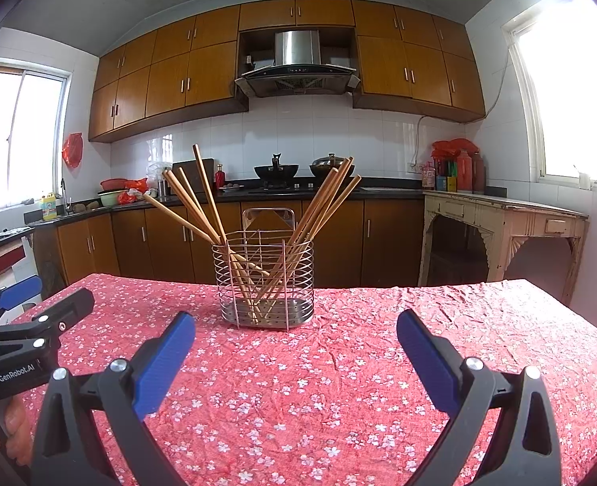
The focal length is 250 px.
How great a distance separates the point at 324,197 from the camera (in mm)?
307

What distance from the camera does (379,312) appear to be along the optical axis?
38.4 cm

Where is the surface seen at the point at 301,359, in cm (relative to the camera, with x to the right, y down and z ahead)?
(0.4, 14.5, 28.1)

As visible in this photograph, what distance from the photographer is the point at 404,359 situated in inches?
10.51

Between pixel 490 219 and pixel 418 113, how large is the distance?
4.861 ft

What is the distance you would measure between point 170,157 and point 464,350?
242.1 cm

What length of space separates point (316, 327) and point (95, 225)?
1854mm

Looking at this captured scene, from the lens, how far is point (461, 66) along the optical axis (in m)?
1.29

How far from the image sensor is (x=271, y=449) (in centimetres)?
15.4

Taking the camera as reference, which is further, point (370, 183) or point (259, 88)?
point (370, 183)

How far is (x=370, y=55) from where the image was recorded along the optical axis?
4.421 ft

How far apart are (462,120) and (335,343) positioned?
233.2cm

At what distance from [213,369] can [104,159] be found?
2754 mm

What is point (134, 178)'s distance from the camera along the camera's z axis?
6.627ft

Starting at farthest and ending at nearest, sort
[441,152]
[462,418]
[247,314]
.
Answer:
[441,152]
[247,314]
[462,418]

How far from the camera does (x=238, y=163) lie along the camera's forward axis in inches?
76.92

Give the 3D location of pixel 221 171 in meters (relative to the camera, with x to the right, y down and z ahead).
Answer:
(-0.635, -0.589, 1.903)

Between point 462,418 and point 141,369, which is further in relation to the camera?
point 141,369

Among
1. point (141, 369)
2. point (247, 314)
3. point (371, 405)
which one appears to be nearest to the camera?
point (141, 369)

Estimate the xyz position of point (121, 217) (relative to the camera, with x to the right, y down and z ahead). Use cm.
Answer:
(-136.9, -20.4, 152.6)

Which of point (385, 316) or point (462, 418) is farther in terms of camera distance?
point (385, 316)

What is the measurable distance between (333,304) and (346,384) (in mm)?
191

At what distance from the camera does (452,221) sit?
1388 millimetres
